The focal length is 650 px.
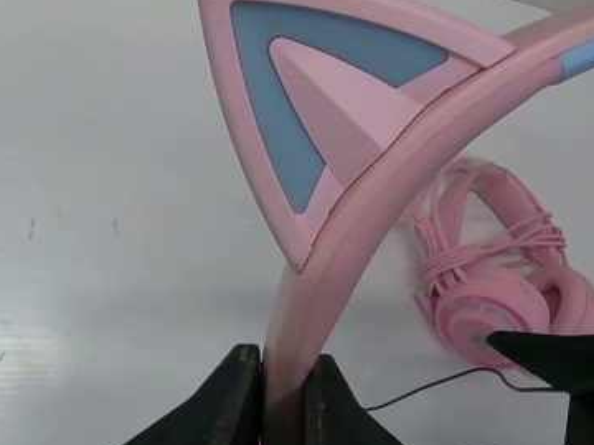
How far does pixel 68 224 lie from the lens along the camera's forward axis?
0.53 m

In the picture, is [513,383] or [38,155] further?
[513,383]

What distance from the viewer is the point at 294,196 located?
0.12m

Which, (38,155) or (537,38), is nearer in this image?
(537,38)

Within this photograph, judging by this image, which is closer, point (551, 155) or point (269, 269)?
point (269, 269)

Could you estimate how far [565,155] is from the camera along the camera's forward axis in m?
0.75

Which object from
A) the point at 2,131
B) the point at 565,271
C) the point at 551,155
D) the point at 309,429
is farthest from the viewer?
the point at 551,155

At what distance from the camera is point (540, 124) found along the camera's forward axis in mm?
748

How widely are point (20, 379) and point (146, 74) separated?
0.907 feet

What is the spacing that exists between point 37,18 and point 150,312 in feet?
0.85

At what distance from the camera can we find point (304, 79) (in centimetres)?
11.2

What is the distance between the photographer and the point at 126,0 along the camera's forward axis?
1.934 feet

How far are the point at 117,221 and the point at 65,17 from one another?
0.18 metres

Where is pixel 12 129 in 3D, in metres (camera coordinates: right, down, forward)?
(-0.226, -0.073, 0.527)

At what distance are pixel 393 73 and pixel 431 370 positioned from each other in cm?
54.8

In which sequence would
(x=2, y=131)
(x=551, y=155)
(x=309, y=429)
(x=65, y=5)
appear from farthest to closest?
(x=551, y=155), (x=65, y=5), (x=2, y=131), (x=309, y=429)

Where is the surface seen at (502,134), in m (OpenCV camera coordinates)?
(0.226, -0.096, 0.721)

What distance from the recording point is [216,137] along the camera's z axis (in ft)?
1.94

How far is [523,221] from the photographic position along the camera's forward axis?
631 mm

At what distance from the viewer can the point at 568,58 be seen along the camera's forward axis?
0.360 feet

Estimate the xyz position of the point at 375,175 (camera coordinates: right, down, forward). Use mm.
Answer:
(14, -8, 114)

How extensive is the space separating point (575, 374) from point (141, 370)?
1.075ft

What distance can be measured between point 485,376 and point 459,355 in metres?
0.06
